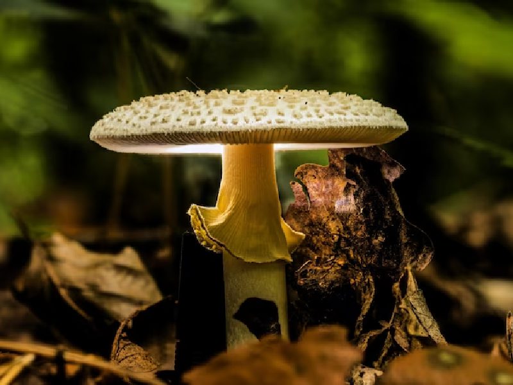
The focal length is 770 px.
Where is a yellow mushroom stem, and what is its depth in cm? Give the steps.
Position in the image: (248, 234)
Opposite edges: (242, 145), (254, 338)
Size in pixels = √((254 − 242)² + (338 − 145)²) = 193 px
Actual size ≈ 5.5 cm
Depth = focal length × actual size / size in pixels = 770 × 5.5 / 193 = 21.9 cm
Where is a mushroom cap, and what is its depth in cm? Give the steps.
Position in the image: (247, 120)
Opposite edges: (93, 128), (401, 118)
Size in pixels = √((401 − 93)² + (128 − 118)²) = 308 px
Actual size ≈ 7.5 cm
Depth = focal length × actual size / size in pixels = 770 × 7.5 / 308 = 18.8 cm
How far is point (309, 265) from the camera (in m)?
0.224
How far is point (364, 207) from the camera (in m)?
0.220
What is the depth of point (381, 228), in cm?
21.8
